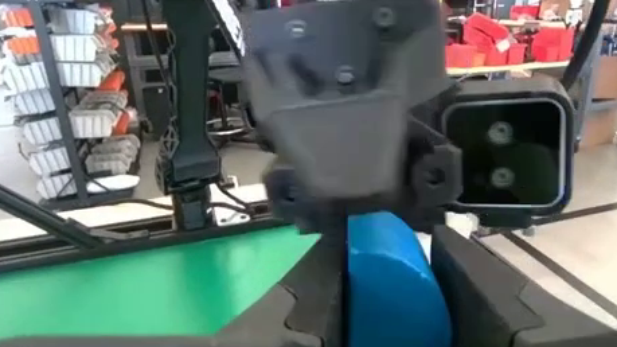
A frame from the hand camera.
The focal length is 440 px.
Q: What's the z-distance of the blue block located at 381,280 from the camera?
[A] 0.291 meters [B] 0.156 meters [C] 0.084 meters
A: C
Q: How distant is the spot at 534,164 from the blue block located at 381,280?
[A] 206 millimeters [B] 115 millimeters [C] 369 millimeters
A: B
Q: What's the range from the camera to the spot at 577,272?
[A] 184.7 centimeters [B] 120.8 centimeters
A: A
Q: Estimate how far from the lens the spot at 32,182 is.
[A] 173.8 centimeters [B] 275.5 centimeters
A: B
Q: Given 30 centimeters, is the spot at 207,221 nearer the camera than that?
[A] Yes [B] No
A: B
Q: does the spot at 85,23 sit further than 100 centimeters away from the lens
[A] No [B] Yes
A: B
